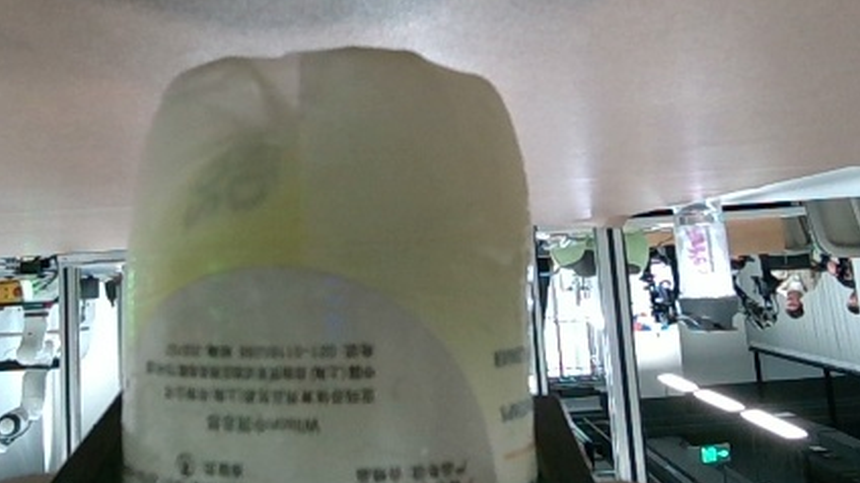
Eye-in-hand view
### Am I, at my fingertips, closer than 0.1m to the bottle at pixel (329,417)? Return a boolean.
true

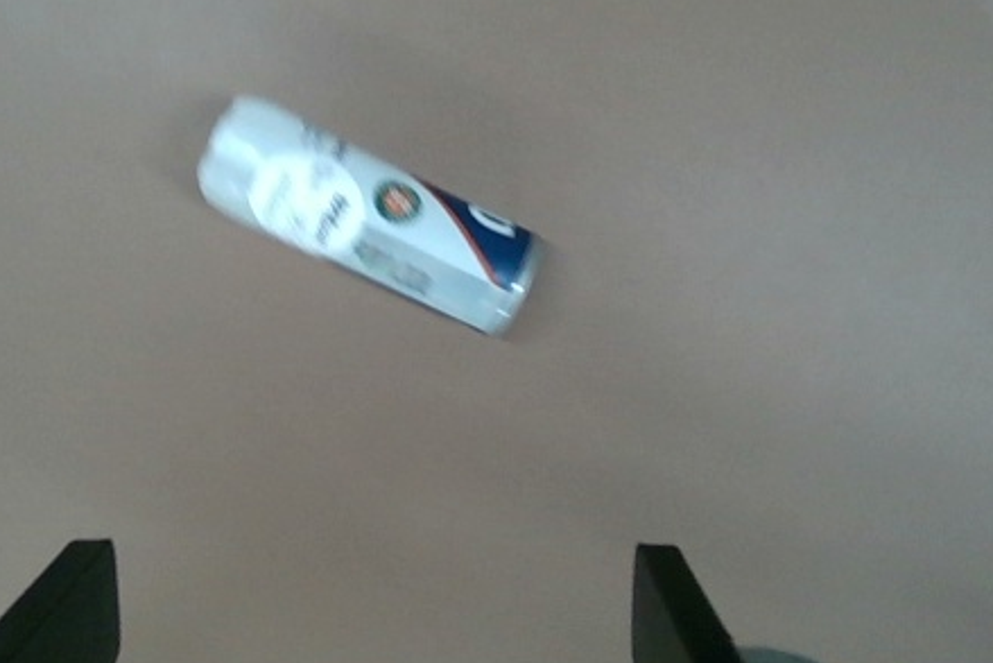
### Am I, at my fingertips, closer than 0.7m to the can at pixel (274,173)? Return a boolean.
true

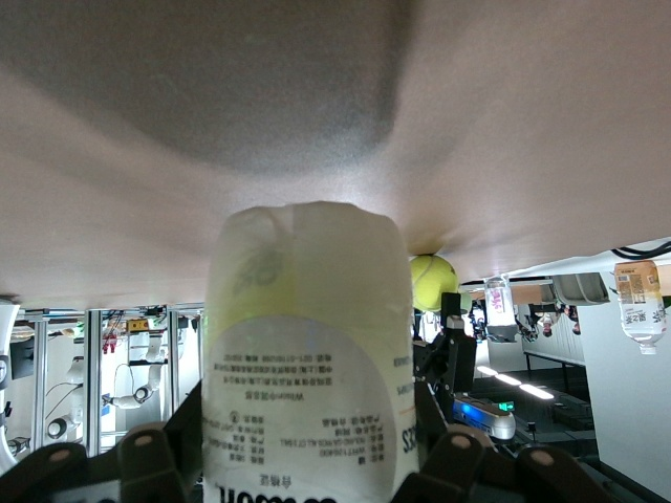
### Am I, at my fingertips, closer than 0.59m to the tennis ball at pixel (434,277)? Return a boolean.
true

